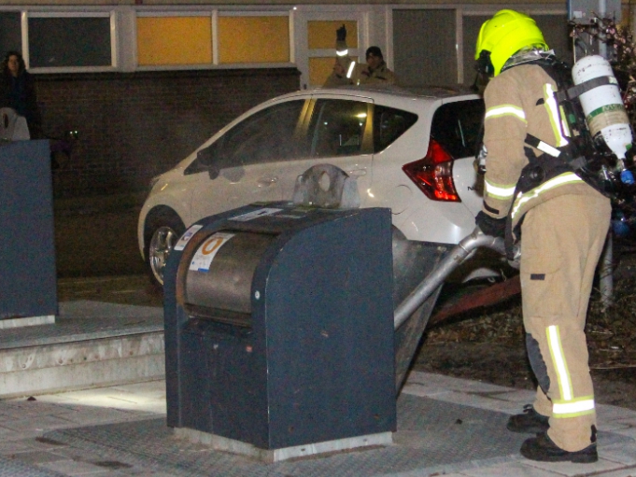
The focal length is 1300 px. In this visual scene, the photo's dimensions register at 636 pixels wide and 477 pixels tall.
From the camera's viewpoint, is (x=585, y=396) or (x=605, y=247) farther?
(x=605, y=247)

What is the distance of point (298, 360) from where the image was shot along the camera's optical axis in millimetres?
5659

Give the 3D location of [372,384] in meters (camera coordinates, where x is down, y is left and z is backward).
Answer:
(0.66, -0.25, -5.92)

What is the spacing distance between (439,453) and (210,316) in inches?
47.9

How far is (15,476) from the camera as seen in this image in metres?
5.56

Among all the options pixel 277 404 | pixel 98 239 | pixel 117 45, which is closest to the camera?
pixel 277 404

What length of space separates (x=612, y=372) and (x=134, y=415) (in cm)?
293

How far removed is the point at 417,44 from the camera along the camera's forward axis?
2436 cm

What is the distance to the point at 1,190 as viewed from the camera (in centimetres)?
798

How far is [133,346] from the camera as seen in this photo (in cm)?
775

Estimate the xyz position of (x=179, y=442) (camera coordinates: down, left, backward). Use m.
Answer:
(0.97, 0.66, -6.16)

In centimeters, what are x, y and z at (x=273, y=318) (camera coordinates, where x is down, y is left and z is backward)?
(34, 19, -556)

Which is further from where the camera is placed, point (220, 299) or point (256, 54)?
point (256, 54)

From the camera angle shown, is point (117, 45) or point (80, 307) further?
point (117, 45)

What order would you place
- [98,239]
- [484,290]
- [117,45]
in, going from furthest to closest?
[117,45] → [98,239] → [484,290]

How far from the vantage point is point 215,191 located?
1030 centimetres

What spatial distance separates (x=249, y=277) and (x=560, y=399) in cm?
149

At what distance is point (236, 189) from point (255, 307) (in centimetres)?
459

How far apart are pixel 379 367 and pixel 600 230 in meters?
1.18

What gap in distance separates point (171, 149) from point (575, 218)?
16.5m

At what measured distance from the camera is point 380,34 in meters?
23.8

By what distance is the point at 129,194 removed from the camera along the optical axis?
20508 millimetres

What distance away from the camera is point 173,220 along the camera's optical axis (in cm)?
1078
